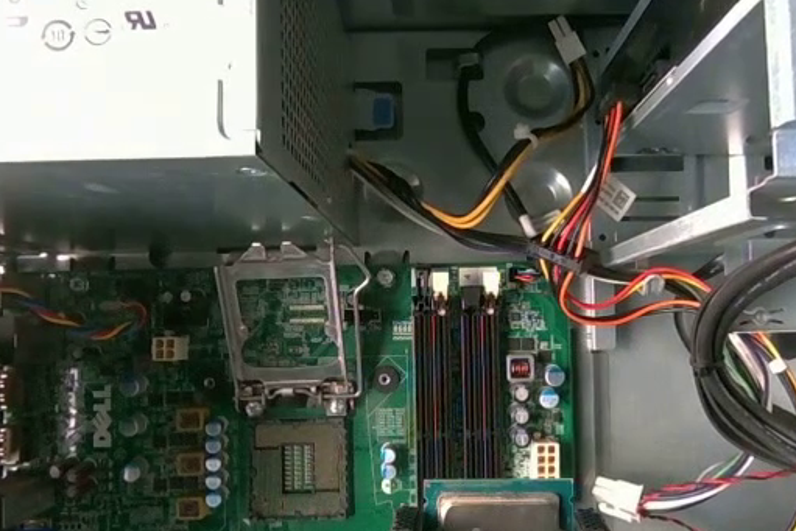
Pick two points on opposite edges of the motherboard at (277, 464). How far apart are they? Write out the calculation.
Real size ≈ 23.6 cm
Endpoints: (10, 464), (572, 464)
Apparent size = 572 − 10 = 562 px
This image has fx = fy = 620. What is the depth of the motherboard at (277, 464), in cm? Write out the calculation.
Distance from the camera = focal length × real size / apparent size = 620 × 23.6 / 562 = 26.0 cm
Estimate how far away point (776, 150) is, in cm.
12.5
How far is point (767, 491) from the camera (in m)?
0.277
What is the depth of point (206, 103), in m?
0.125
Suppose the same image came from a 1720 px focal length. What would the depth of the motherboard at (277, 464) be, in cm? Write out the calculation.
Distance from the camera = focal length × real size / apparent size = 1720 × 23.6 / 562 = 72.2 cm
